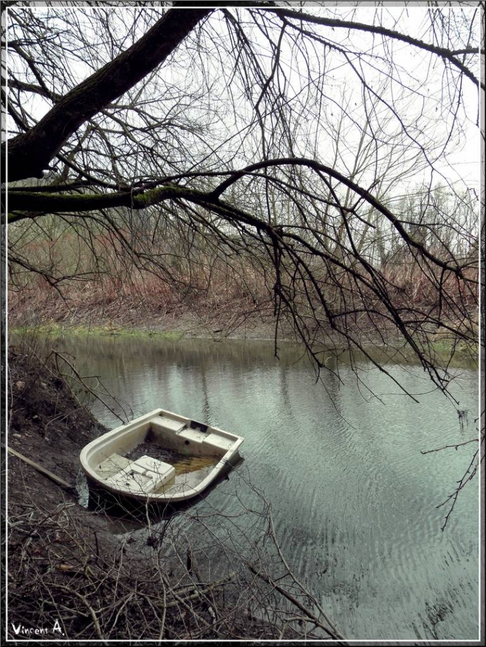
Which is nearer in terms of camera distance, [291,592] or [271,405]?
[291,592]

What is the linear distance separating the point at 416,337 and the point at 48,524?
1832 millimetres

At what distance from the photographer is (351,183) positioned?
1.08 meters

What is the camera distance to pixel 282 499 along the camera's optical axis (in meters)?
3.10

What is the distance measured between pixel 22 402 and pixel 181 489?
1814 millimetres

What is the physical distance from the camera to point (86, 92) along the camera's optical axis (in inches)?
41.5

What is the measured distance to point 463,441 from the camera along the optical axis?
11.8ft

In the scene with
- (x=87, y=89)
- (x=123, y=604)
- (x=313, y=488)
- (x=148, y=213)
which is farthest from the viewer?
(x=313, y=488)

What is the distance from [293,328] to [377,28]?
0.95 metres

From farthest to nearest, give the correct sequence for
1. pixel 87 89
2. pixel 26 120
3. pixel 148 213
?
pixel 148 213
pixel 26 120
pixel 87 89

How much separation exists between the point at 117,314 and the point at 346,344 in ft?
10.9

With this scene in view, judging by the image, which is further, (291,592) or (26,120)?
(291,592)

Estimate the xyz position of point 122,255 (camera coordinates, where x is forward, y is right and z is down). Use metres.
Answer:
(2.15, -0.70, -0.40)

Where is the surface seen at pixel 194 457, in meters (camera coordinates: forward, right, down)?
(3.57, -0.47, 1.31)

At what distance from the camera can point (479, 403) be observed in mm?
1107

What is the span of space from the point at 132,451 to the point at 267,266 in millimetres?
2726

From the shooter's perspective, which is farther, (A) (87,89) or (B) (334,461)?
(B) (334,461)

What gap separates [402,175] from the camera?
4.14 ft

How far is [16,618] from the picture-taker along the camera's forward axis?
1.18 meters

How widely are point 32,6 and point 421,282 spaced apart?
1857mm

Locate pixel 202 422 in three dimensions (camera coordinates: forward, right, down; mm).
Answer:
(4098, -449, 1106)

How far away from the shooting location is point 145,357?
5789 millimetres

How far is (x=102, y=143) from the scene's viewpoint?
2.00m
